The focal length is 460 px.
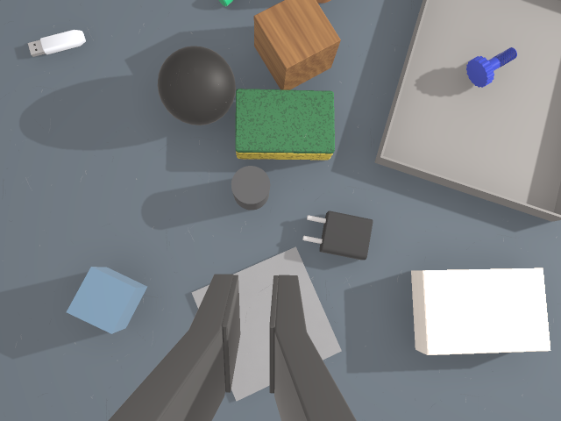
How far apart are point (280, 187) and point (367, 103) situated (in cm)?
11.9

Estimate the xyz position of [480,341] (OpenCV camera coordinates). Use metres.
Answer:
(0.171, 0.112, 0.384)

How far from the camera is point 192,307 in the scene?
40.8 centimetres

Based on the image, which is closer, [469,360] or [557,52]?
[469,360]

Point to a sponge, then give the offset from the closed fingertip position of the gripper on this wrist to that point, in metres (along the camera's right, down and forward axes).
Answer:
(284, 124), offset (0.011, -0.104, 0.267)

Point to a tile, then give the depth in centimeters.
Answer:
(258,319), 40.6 centimeters

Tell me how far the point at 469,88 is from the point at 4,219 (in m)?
0.45

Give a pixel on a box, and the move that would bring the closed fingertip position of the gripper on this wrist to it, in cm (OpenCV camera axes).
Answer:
[479, 311], offset (17.9, 5.9, 25.1)

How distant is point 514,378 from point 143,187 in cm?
38.2

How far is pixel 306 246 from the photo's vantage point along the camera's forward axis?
42.0 centimetres

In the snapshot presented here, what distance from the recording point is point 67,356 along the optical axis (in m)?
0.40

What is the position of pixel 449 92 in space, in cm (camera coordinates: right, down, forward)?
(16.6, -11.6, 44.5)

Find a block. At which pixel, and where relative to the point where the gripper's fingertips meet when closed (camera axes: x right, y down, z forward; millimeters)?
[107, 299], offset (-130, 42, 230)

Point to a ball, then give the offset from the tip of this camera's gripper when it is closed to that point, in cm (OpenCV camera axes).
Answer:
(196,85), offset (-6.0, -12.9, 23.2)

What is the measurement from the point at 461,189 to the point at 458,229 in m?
0.04

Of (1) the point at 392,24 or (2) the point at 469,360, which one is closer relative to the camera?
(2) the point at 469,360

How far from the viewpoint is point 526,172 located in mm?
437

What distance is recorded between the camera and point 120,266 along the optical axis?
41.0 cm

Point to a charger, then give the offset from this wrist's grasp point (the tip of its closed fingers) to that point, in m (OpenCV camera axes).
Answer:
(344, 235), offset (0.064, -0.006, 0.267)

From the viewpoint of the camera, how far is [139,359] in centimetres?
40.0

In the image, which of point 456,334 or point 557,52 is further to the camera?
point 557,52

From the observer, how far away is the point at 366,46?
0.45 m

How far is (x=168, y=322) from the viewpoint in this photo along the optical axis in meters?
0.41
